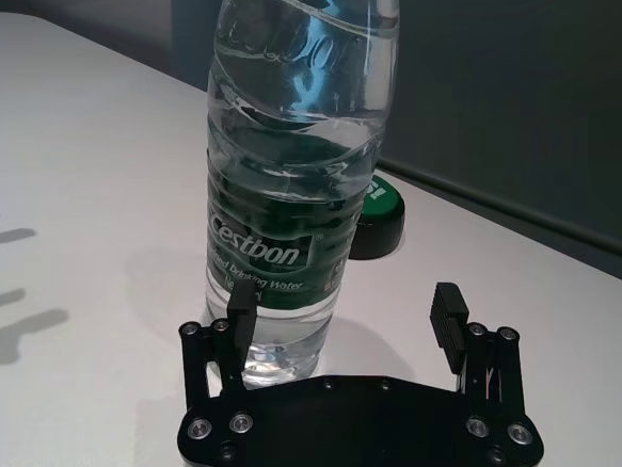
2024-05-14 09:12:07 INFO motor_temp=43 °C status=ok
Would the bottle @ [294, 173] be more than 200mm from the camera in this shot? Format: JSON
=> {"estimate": false}
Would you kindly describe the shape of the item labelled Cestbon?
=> Tall and roughly cylindrical
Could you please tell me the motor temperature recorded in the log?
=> The log records a motor temperature of 43 °C.
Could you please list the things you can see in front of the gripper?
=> There is a clear water bottle with a green label, and a small black object with a green top behind it.
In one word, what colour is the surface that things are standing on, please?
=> White
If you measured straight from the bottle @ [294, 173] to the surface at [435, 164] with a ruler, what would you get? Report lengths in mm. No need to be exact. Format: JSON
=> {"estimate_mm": 604}
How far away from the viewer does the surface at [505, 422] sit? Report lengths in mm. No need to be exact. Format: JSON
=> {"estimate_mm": 101}
